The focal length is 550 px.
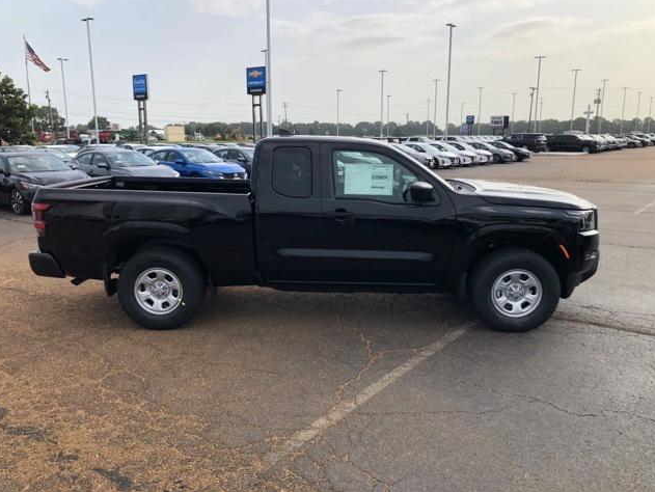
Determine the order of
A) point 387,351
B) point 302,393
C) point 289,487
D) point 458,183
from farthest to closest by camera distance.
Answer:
point 458,183, point 387,351, point 302,393, point 289,487

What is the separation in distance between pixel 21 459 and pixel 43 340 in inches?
80.2

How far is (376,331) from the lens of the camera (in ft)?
17.2

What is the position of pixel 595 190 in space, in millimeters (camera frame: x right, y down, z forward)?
(9310, -1931, 19146)

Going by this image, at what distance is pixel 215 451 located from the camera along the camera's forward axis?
10.8 feet

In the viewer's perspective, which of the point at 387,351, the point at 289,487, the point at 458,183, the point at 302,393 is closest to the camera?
the point at 289,487

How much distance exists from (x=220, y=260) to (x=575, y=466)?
11.1 ft

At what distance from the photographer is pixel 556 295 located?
5.07 meters

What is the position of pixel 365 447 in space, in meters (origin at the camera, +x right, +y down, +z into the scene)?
(0.23, 1.22, 3.33)

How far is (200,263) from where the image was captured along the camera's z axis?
5.40 m

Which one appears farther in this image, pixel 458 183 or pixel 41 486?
pixel 458 183

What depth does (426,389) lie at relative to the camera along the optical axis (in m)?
4.06

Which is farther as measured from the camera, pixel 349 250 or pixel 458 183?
pixel 458 183

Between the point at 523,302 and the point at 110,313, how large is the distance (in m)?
4.19

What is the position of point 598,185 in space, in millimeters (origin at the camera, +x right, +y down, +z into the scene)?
(10364, -2324, 21068)

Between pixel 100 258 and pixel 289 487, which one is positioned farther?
pixel 100 258

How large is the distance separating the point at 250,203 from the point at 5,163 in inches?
469

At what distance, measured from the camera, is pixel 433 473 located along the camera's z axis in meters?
3.07

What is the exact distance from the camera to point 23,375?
432 cm

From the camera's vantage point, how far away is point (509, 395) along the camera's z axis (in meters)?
3.96

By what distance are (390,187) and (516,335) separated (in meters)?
1.81

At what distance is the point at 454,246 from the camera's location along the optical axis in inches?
198

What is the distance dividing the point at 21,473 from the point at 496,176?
2538cm
